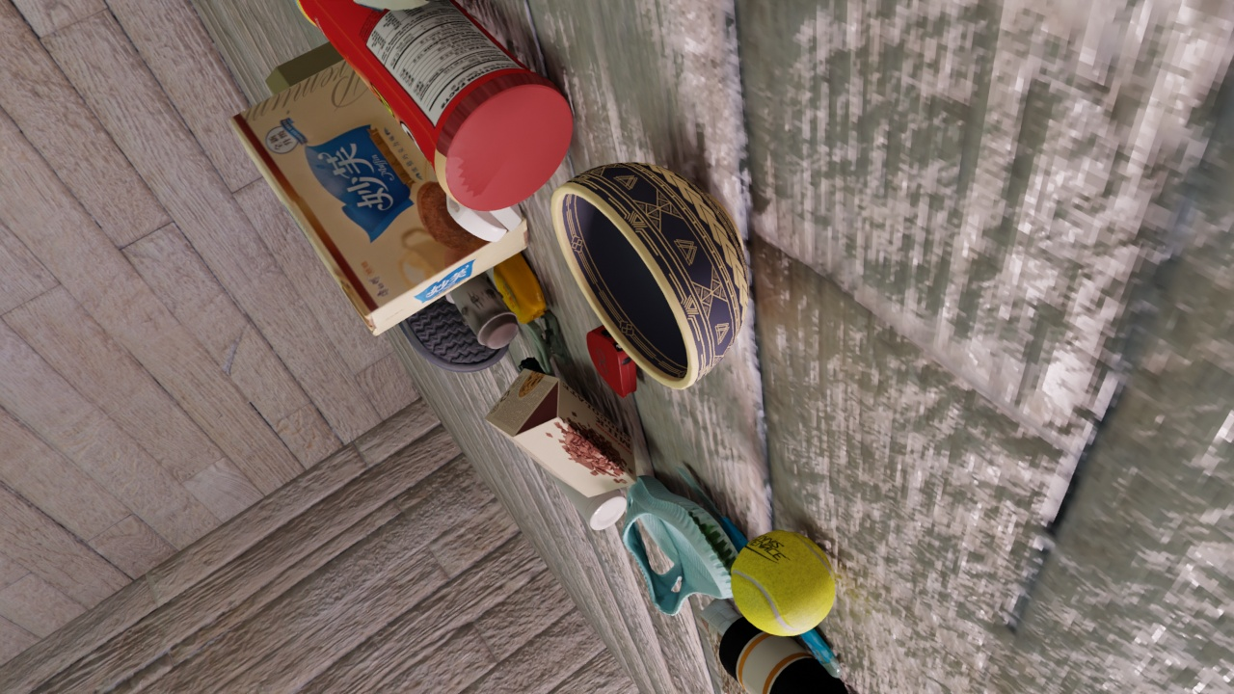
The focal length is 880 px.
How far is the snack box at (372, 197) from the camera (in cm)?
73.4
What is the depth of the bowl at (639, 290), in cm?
42.7
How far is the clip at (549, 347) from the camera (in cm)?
85.7
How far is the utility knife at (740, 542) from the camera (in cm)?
70.6
